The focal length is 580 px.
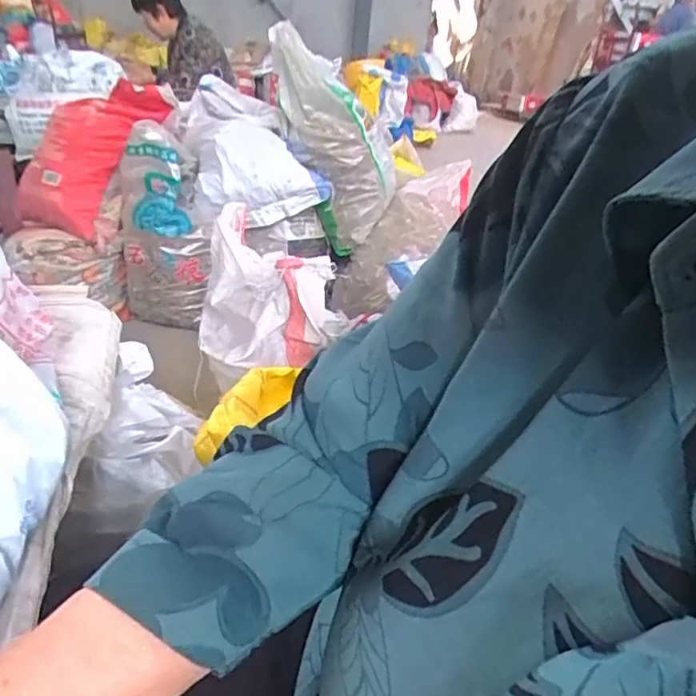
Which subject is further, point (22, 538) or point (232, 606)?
point (22, 538)

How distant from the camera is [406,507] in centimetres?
29.2

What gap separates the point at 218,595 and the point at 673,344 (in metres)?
0.229

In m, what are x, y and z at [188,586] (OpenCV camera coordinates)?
(-0.076, 0.114, 0.279)

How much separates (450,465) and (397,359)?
2.25 inches

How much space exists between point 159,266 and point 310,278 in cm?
83.0

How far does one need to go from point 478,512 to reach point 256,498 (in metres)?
0.123

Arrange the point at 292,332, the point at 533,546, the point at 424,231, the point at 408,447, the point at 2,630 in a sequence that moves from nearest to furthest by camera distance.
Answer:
the point at 533,546 → the point at 408,447 → the point at 2,630 → the point at 292,332 → the point at 424,231

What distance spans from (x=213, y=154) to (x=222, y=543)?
1547 millimetres

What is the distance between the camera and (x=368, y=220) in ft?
5.780

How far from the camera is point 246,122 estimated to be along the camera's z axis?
173.9cm

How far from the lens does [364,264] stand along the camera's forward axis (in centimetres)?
176.4

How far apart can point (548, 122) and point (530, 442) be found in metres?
0.137

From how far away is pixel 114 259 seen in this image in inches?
64.16

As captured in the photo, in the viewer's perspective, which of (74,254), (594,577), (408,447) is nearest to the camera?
(594,577)

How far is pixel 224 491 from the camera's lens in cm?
30.9

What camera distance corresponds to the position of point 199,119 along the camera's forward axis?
1772 millimetres

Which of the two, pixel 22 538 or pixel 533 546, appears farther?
pixel 22 538

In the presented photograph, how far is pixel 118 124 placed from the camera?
160.8cm

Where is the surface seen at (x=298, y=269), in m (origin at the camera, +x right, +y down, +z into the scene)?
(-0.079, -0.124, 0.917)

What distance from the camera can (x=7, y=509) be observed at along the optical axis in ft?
1.325

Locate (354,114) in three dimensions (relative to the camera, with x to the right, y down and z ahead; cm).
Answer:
(1.9, -65.1, 162.7)

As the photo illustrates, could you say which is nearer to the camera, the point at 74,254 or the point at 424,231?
the point at 74,254
